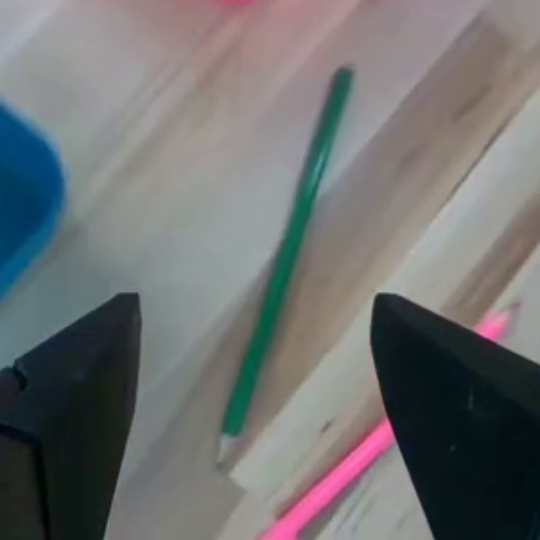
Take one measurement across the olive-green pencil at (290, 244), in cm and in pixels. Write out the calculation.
Physical span ≈ 16.5 cm
Edges: (228, 440), (347, 68)
Span in the image = √((347 − 228)² + (440 − 68)²) = 391 px
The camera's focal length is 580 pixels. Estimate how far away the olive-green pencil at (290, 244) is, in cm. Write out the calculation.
Depth = focal length × physical span ÷ span in the image = 580 × 16.5 ÷ 391 = 24.5 cm
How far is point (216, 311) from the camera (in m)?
0.238
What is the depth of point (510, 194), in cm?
26.0
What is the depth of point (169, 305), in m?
0.236
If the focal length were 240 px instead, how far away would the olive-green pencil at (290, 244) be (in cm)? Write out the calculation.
Depth = focal length × physical span ÷ span in the image = 240 × 16.5 ÷ 391 = 10.1 cm
